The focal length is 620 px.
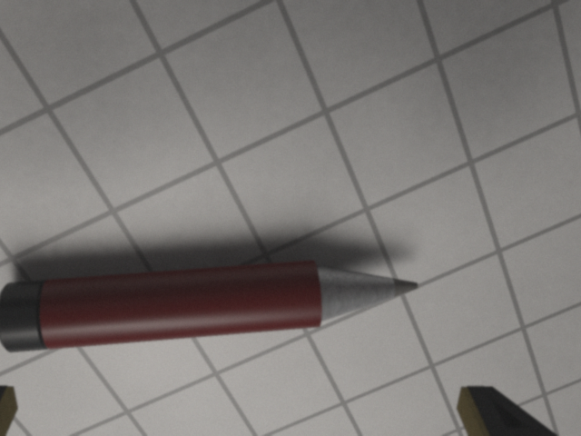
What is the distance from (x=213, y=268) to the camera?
0.529 ft

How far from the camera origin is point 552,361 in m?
0.200

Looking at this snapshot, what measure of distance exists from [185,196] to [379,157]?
52mm

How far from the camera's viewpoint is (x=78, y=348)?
0.570 ft

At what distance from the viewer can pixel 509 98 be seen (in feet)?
0.525

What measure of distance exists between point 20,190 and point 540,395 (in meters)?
0.172

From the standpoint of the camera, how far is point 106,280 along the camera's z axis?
0.510 feet

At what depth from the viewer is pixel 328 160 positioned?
0.525 ft

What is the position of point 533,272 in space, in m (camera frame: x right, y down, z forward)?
(0.071, 0.016, 0.184)

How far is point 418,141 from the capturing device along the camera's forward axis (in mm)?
161

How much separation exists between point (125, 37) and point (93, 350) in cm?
8.9

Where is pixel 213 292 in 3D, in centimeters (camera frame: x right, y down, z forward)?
(-1.9, 1.9, 15.4)

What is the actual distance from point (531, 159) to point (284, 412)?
0.105 metres

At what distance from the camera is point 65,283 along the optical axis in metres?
0.154
